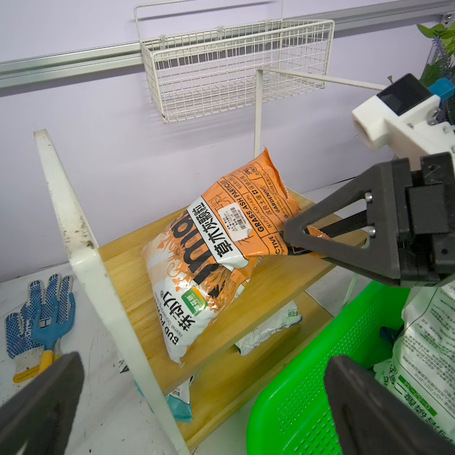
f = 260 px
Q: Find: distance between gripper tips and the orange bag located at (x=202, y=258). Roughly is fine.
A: approx 0.13 m
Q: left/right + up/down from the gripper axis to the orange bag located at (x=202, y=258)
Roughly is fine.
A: left 0.01 m / down 0.04 m
